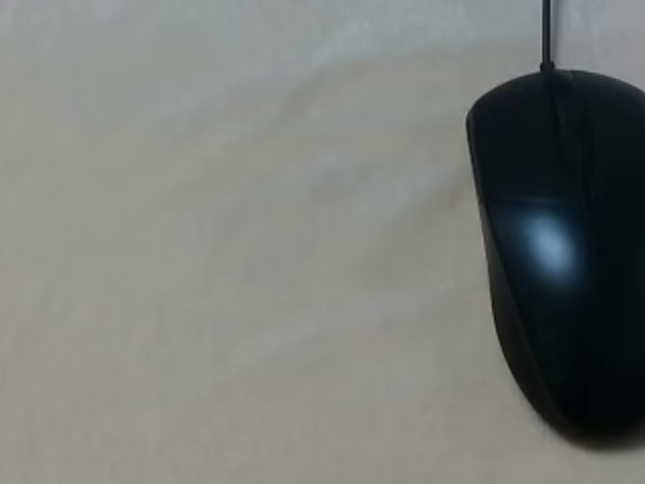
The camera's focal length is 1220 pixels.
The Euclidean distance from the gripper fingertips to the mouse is twenty-three centimetres.
